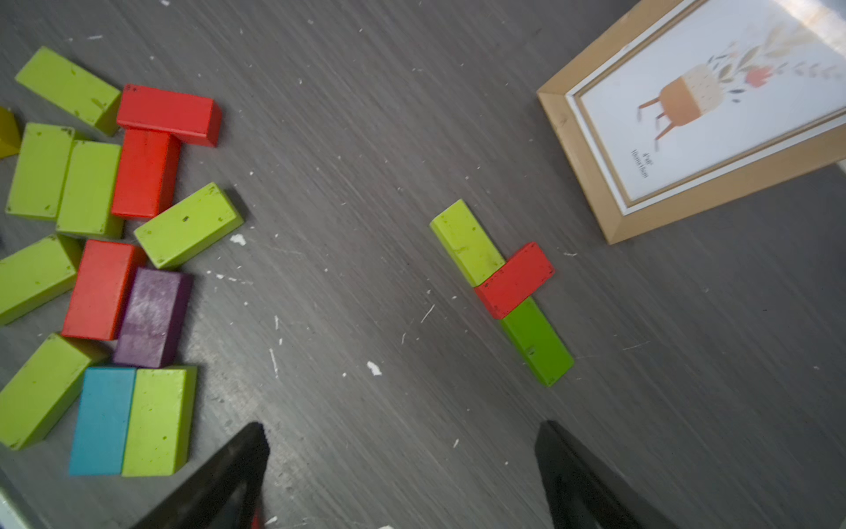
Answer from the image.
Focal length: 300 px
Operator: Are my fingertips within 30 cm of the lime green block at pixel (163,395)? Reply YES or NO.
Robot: YES
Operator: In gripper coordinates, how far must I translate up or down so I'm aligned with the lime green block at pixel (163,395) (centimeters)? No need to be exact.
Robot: Shift 7 cm down.
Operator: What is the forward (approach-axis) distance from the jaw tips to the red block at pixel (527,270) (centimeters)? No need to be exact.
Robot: Around 15 cm forward.
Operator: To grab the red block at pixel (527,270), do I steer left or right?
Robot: Right for the red block at pixel (527,270).
